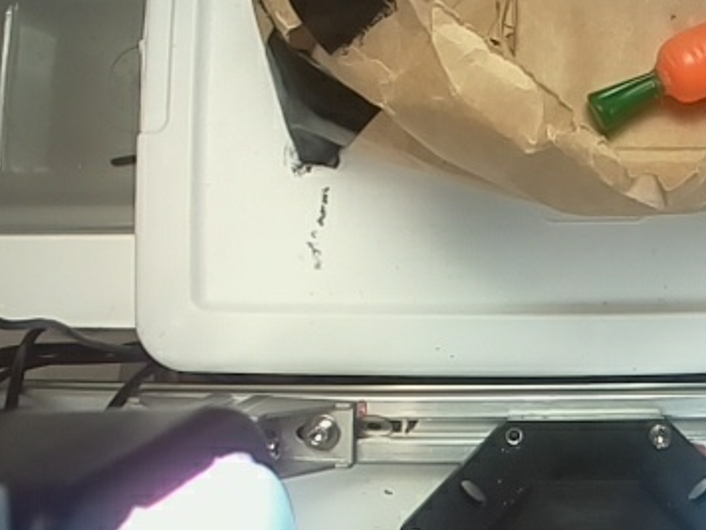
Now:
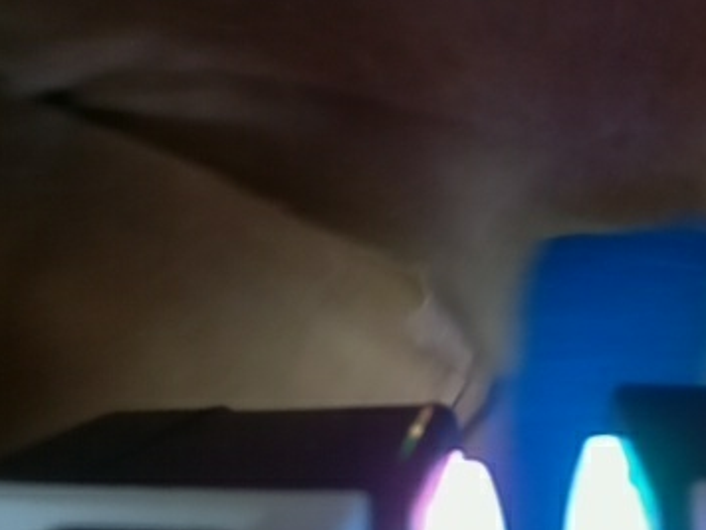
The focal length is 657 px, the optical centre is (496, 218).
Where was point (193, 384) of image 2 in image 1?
out of view
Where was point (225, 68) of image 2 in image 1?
out of view
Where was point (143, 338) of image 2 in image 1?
out of view
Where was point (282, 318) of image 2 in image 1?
out of view
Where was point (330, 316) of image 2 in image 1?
out of view
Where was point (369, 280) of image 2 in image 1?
out of view
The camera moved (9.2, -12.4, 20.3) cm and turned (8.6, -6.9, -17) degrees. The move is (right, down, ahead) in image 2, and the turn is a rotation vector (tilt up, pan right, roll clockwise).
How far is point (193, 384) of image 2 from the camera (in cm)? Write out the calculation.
In image 1: out of view, so can't triangulate
Depth ≈ 10.8 cm
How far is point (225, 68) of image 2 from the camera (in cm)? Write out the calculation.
In image 1: out of view, so can't triangulate
Depth ≈ 10.7 cm
